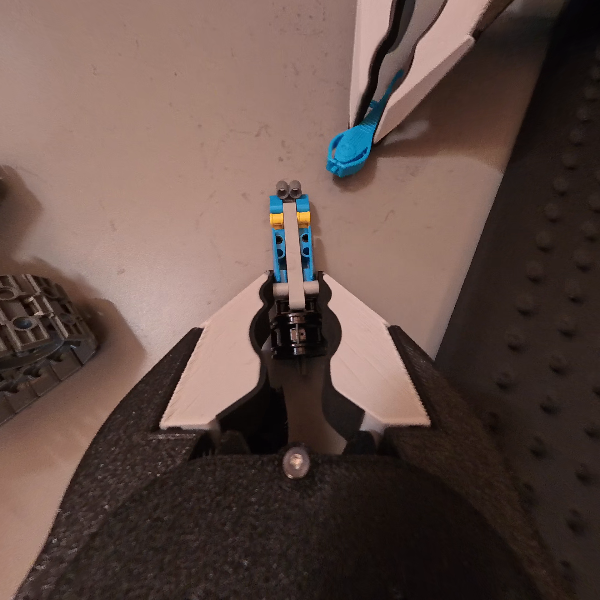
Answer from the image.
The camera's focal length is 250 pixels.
which nearer pixel 72,27 or pixel 229,414 = Pixel 229,414
depth reading for pixel 535,0 = 0.23 m
relative depth pixel 557,148 wrt pixel 55,363 = 0.03 m
pixel 117,184 camera range = 0.17 m
pixel 428,82 depth (from camera) = 0.14 m
